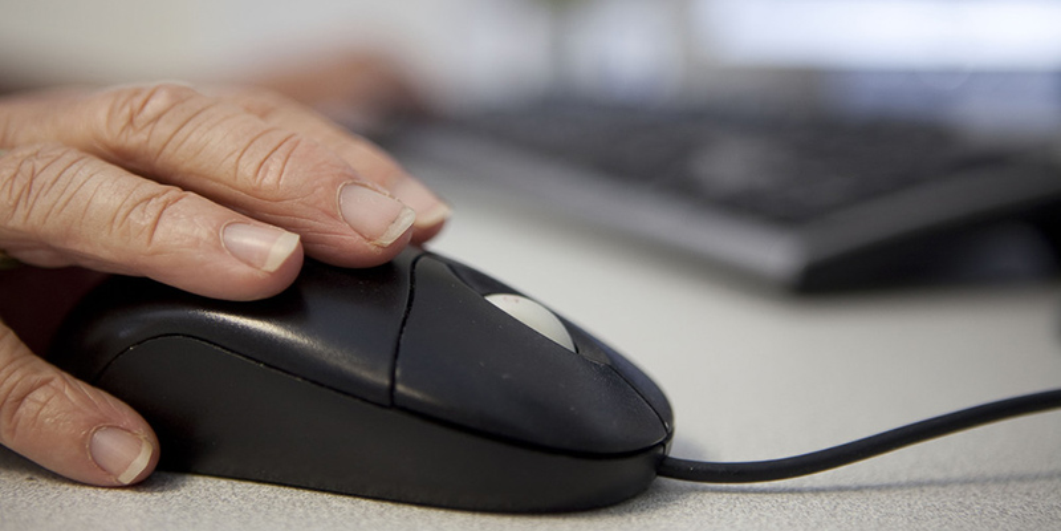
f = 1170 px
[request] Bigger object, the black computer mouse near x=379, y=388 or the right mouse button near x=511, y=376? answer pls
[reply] The black computer mouse
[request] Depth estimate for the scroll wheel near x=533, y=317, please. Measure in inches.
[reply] 8.4 inches
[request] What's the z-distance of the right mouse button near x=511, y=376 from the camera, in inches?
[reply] 7.7 inches
